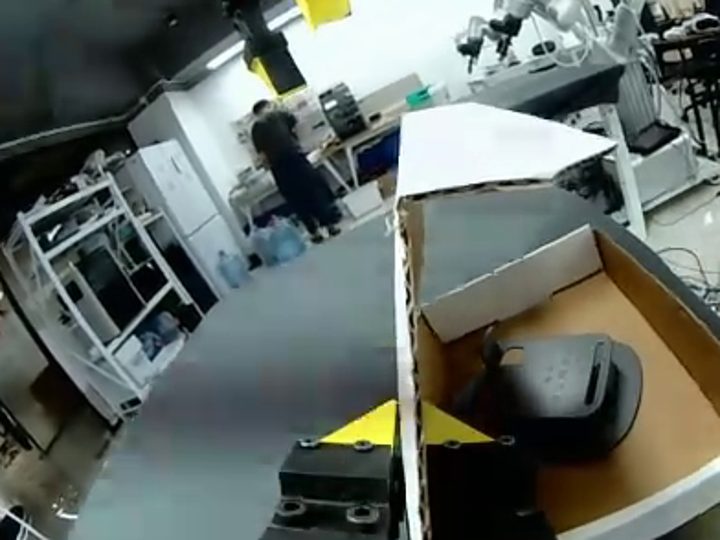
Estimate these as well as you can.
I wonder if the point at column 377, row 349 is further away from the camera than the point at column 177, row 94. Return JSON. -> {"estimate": false}
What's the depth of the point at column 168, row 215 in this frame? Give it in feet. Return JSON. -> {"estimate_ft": 12.3}
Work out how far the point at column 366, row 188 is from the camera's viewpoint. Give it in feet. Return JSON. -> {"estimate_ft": 13.8}
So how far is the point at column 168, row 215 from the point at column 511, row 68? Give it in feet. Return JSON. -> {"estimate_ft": 13.0}
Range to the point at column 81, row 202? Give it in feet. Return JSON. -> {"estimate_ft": 9.3}
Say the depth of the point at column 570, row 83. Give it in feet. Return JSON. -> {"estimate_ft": 3.5}
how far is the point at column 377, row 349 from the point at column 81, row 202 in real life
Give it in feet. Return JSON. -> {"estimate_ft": 12.0}
